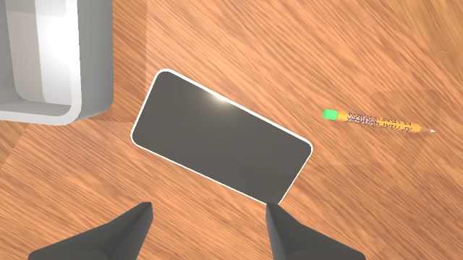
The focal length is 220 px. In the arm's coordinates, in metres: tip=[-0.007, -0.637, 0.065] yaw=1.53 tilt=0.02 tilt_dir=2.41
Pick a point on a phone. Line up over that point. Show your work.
Phone: at (218, 139)
Spot straight below the gripper: (216, 154)
Error right in the picture ~ 0.002 m
Error up in the picture ~ 0.014 m
Picture right, in the arm's axes = (cos(yaw), sin(yaw)) = (cos(1.53), sin(1.53)) = (0.041, 0.999)
Picture up, in the arm's axes = (-sin(yaw), cos(yaw)) = (-0.999, 0.041)
Move = error right * picture right + error up * picture up = 0.002 * (0.041, 0.999) + 0.014 * (-0.999, 0.041) = (-0.014, 0.003) m
Target = tip + move = (-0.007, -0.637) + (-0.014, 0.003) = (-0.021, -0.634) m
Length of the move = sqrt((-0.014)**2 + 0.003**2) = 0.014 m
Lined up to begin with (within 0.02 m)? 0.014 < 0.02, so yes
